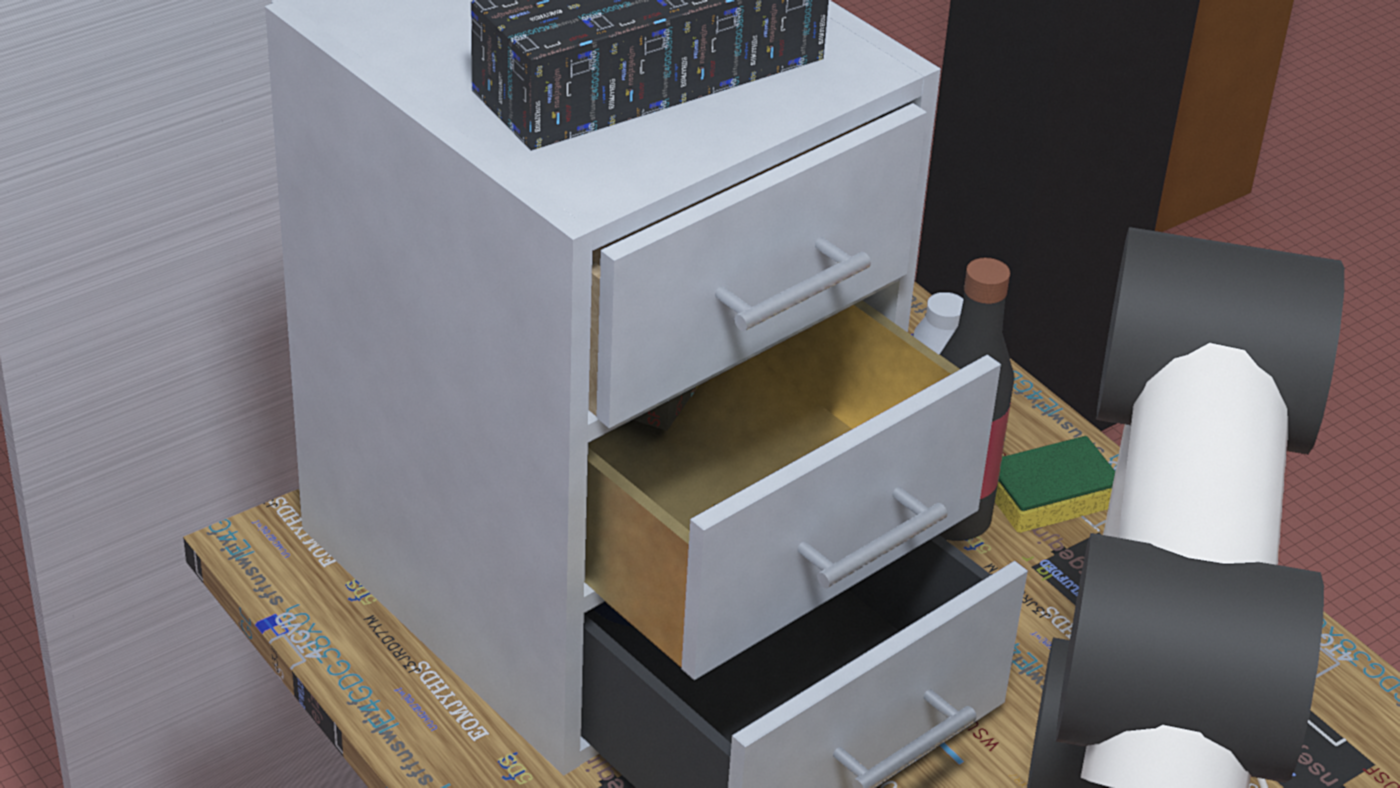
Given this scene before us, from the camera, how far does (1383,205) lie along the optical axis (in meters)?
3.912

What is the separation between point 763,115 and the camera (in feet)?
5.127

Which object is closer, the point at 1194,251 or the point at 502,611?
the point at 1194,251

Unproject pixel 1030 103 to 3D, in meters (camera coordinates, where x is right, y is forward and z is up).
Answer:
(0.385, 3.020, 0.338)

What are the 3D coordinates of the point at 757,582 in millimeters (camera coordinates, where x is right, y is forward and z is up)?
(35, 1587, -115)

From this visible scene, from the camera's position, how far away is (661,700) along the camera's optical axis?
164.5 centimetres

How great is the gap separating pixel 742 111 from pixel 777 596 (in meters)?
0.301

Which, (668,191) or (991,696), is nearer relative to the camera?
(668,191)

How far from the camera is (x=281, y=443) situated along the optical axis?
236.0cm

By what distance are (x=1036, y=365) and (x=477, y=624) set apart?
164.8cm

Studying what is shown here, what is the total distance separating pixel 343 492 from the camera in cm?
183.5

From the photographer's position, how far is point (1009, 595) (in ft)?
5.624

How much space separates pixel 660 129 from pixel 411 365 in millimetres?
250

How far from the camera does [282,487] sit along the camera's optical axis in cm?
239.3

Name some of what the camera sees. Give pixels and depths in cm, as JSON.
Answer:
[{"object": "sponge", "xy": [1054, 484], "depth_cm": 195.1}]

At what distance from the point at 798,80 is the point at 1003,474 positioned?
0.474 meters

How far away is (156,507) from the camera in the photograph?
90.93 inches

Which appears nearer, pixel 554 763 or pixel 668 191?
pixel 668 191
